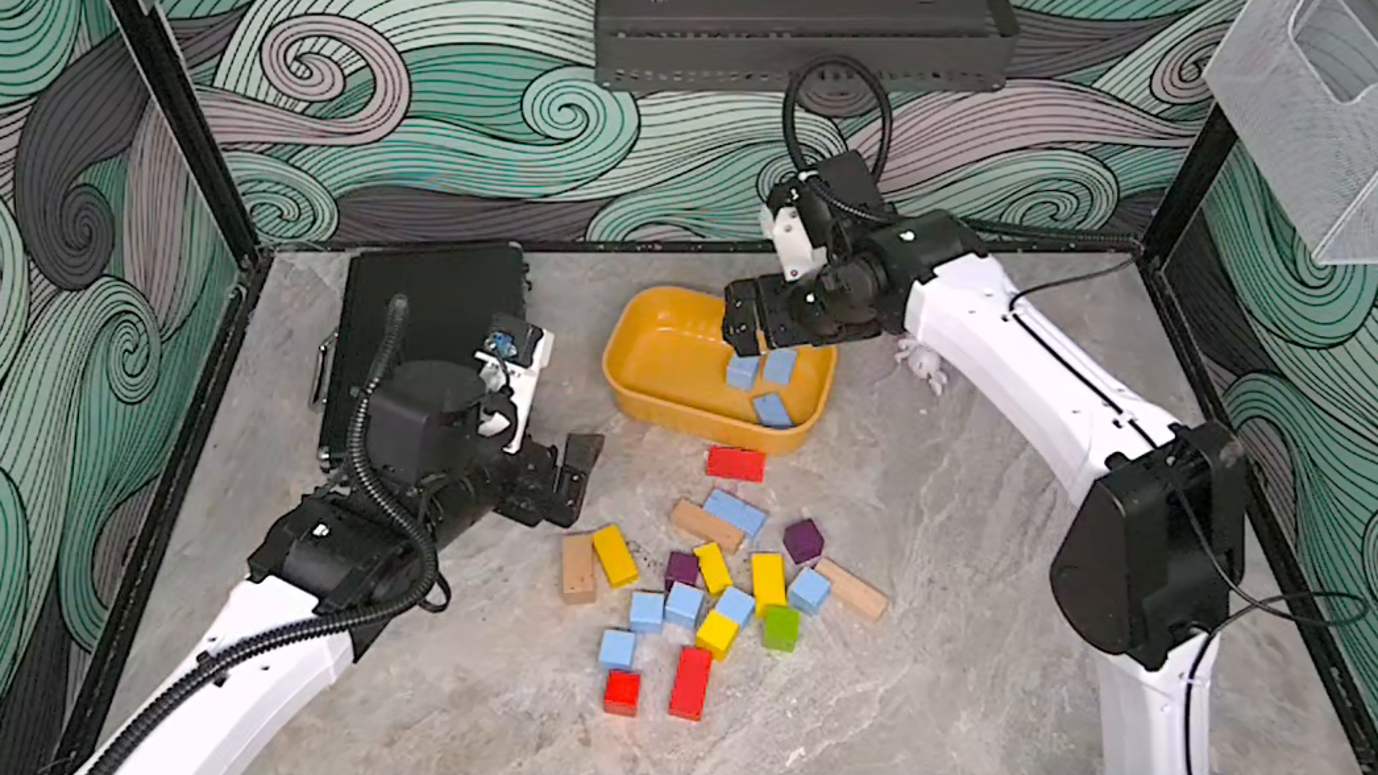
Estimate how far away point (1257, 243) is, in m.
1.077
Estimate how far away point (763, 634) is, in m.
0.910
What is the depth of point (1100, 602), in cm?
55.3
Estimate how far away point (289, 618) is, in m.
0.502
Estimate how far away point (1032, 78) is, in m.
1.078
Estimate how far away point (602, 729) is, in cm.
85.0
